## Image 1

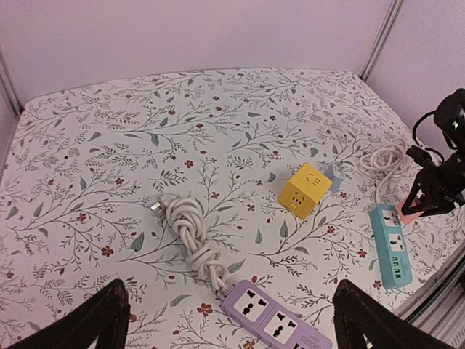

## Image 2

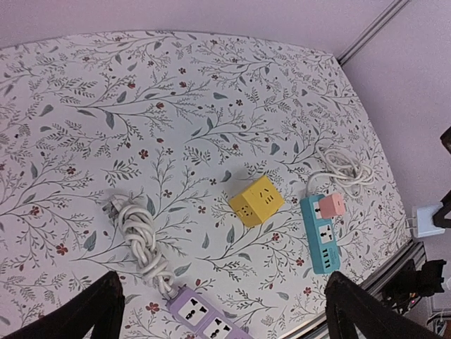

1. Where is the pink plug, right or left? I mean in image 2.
right
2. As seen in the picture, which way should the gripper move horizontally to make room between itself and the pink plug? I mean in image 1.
left
